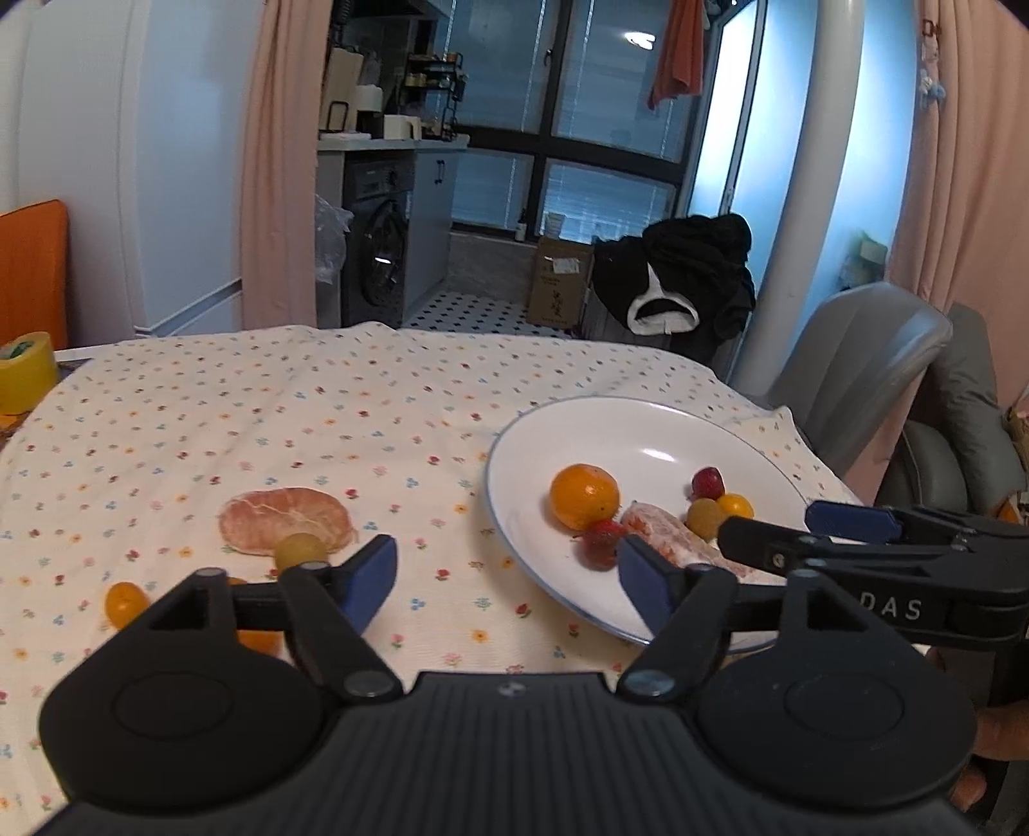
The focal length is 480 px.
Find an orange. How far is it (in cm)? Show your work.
Position in the image: (584, 492)
Edge pixels: (551, 509), (614, 480)
Span in pixels = sqrt((614 - 551)**2 + (509 - 480)**2) = 69 px
Real span ~ 3.8 cm
Depth = focal length * real span / span in pixels = 480 * 3.8 / 69 = 26.4 cm
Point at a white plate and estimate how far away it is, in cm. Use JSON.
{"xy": [651, 448], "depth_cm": 32.8}
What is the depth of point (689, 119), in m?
2.073
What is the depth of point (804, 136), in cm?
87.9
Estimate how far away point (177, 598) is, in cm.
7.3
